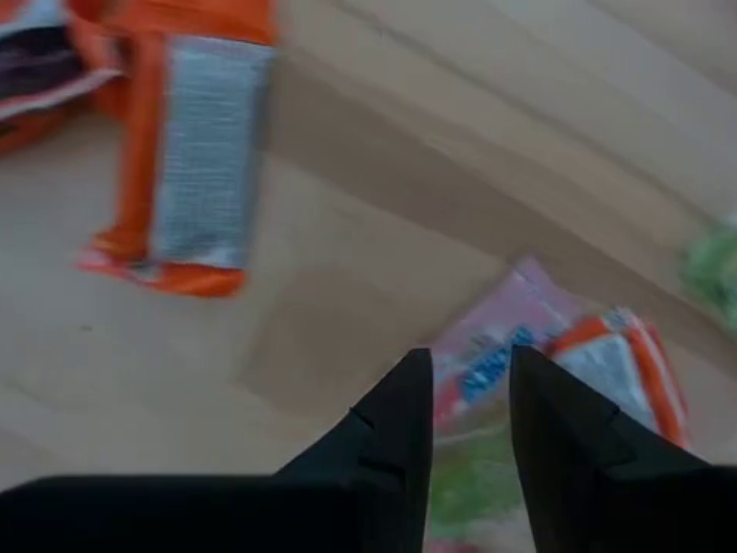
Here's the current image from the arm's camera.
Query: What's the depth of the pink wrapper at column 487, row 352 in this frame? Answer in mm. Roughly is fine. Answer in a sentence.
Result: That's 155 millimetres.
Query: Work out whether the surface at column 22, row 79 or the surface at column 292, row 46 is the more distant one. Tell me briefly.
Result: The surface at column 292, row 46.
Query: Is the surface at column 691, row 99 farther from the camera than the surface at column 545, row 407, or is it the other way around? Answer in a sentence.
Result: My answer is the surface at column 691, row 99.
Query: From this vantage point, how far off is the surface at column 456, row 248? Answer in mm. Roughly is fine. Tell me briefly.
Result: Estimated at 154 millimetres.
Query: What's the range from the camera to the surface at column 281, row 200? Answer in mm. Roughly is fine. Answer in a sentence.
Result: The surface at column 281, row 200 sits about 154 millimetres away.
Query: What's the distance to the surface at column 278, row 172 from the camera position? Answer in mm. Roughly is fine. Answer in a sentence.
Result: It's about 154 millimetres away.
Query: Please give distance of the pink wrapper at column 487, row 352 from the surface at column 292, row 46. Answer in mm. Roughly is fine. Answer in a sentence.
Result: It's about 111 millimetres.
